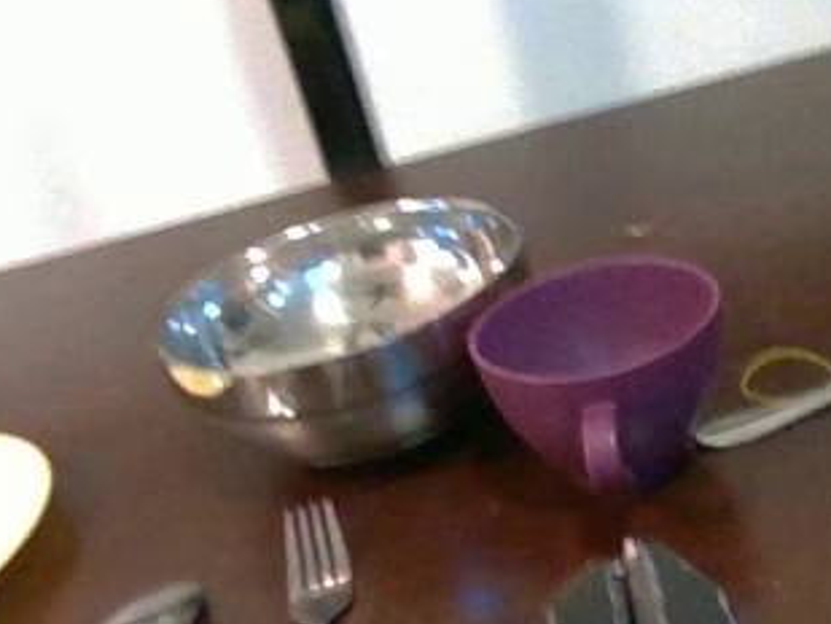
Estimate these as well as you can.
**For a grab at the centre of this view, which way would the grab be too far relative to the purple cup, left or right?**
Left

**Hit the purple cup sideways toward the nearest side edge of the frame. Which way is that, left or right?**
Right

